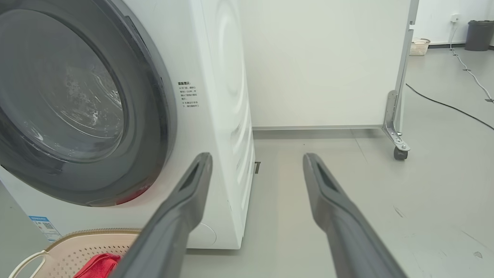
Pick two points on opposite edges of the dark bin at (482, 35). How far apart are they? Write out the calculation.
Real size ~ 20.8 cm
Endpoints: (467, 33), (492, 37)
Size in pixels = sqrt((492 - 467)**2 + (37 - 33)**2) = 25 px
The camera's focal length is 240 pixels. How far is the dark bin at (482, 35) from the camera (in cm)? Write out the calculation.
Distance from the camera = focal length * real size / size in pixels = 240 * 20.8 / 25 = 199.7 cm
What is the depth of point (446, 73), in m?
1.583
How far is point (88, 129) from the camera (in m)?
0.470
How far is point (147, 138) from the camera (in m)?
0.371
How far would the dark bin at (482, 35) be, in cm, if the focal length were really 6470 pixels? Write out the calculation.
Distance from the camera = focal length * real size / size in pixels = 6470 * 20.8 / 25 = 5383.0 cm
